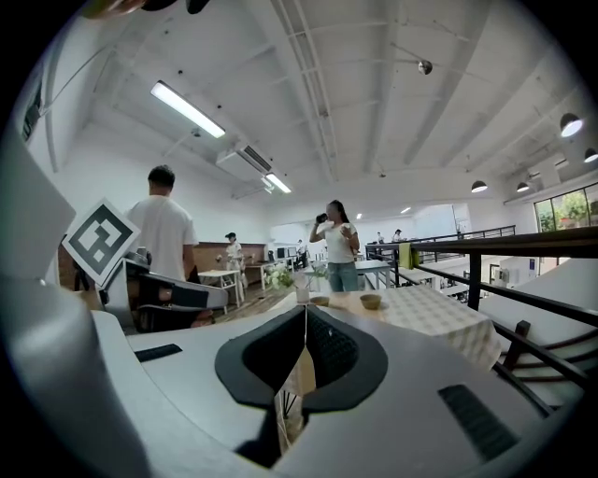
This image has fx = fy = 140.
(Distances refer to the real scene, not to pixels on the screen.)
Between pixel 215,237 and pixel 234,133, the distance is 2.32 m.
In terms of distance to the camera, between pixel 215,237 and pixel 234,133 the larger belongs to pixel 215,237.
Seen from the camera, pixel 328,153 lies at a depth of 3.13 m.
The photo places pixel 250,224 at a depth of 4.36 m.
